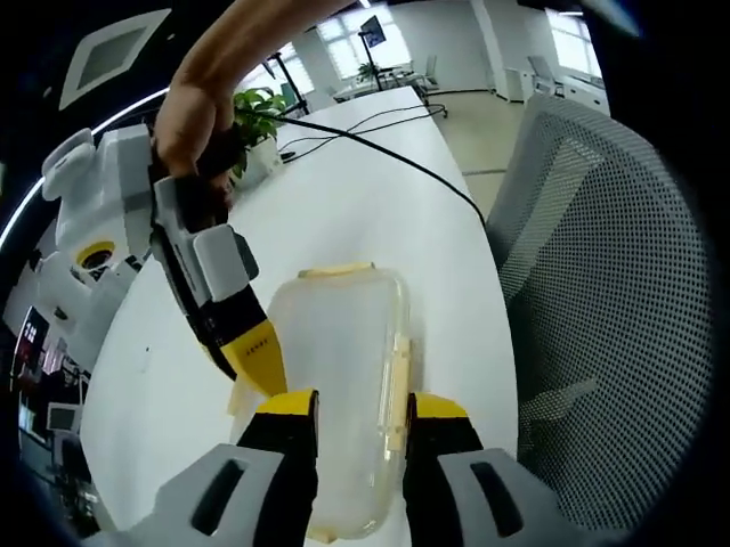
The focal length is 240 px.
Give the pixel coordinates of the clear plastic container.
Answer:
[340,353]

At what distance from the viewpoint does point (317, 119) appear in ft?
3.778

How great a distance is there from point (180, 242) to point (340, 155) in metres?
0.559

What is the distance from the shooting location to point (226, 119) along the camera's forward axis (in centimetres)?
11.4

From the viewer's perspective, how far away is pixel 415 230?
11.34 inches

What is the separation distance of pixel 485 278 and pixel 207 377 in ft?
1.132

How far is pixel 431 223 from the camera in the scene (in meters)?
0.287

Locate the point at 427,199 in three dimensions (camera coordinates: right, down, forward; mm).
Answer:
(94, -117, 321)

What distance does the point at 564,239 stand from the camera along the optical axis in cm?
14.9

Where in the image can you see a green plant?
(257,114)

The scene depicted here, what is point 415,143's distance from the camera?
0.471 metres

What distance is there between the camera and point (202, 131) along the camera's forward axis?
0.303 feet

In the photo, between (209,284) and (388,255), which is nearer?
(209,284)

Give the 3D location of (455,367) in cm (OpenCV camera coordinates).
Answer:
(7.6, 6.9, 17.5)

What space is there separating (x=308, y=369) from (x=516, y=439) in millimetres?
191

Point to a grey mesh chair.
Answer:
(605, 285)

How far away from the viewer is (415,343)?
0.656 ft

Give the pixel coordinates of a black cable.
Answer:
(388, 152)

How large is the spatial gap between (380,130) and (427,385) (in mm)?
677

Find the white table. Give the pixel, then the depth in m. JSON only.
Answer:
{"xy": [378, 211], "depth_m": 0.338}

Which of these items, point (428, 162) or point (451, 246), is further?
point (428, 162)

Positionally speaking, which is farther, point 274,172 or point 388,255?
point 274,172
